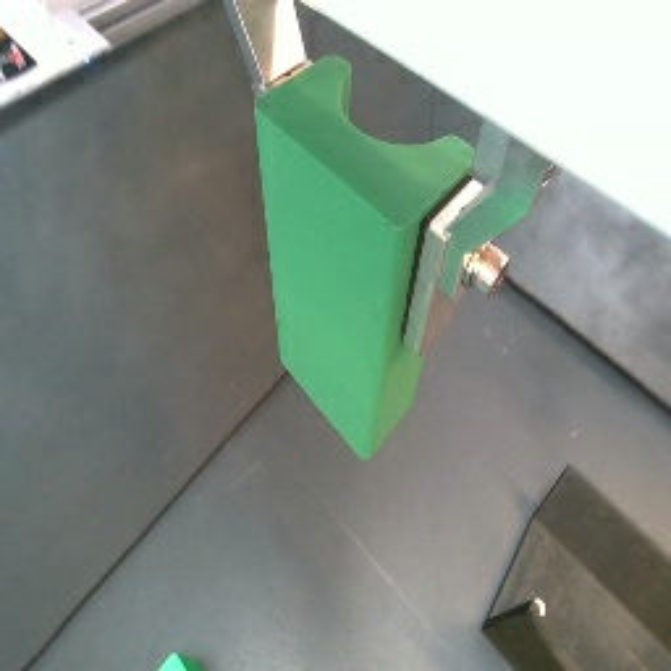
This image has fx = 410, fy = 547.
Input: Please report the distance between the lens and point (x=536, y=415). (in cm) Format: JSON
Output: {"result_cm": 35.7}
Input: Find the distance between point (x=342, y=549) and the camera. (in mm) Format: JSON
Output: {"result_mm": 304}
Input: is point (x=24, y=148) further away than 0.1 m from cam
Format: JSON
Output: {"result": true}
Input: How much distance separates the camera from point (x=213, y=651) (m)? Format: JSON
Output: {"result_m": 0.273}
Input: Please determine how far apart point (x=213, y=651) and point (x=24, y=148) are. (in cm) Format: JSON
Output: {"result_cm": 26.7}
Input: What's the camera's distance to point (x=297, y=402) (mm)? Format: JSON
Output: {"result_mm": 353}
